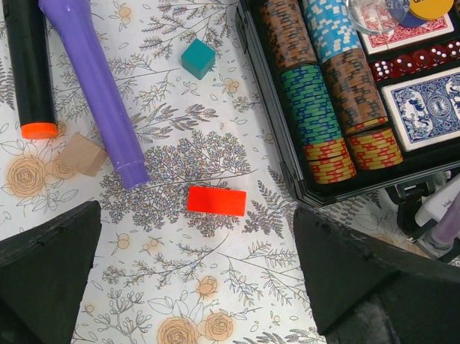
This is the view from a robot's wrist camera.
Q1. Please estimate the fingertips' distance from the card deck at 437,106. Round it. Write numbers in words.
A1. twenty-nine centimetres

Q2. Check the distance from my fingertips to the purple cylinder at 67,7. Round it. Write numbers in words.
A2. twenty-six centimetres

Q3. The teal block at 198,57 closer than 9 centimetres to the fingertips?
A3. no

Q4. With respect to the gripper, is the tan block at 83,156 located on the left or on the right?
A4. left

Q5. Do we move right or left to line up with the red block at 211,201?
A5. right

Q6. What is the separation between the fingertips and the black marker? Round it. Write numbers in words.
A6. twenty-six centimetres

